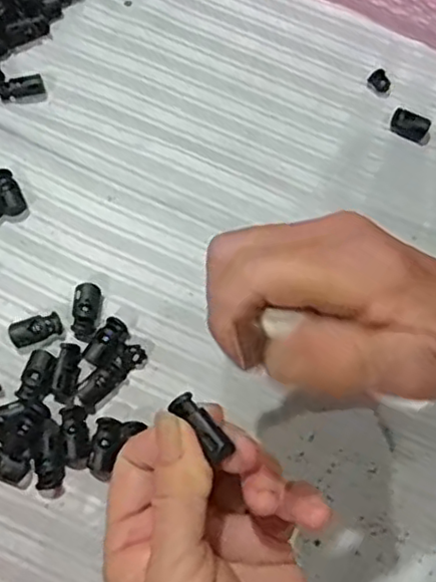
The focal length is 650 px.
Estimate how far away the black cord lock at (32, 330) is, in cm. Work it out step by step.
Edges: (9, 339), (61, 321)
True size ≈ 2.9 cm
Apparent size = √((61 − 9)² + (339 − 321)²) = 55 px
Depth = focal length × true size ÷ apparent size = 650 × 2.9 ÷ 55 = 34.3 cm
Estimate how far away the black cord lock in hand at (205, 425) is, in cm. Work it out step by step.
Edges: (178, 396), (226, 458)
True size ≈ 2.8 cm
Apparent size = √((226 − 178)² + (458 − 396)²) = 78 px
Depth = focal length × true size ÷ apparent size = 650 × 2.8 ÷ 78 = 23.3 cm
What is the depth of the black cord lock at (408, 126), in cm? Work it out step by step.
Edges: (390, 118), (429, 135)
True size ≈ 2.6 cm
Apparent size = √((429 − 390)² + (135 − 118)²) = 43 px
Depth = focal length × true size ÷ apparent size = 650 × 2.6 ÷ 43 = 39.3 cm
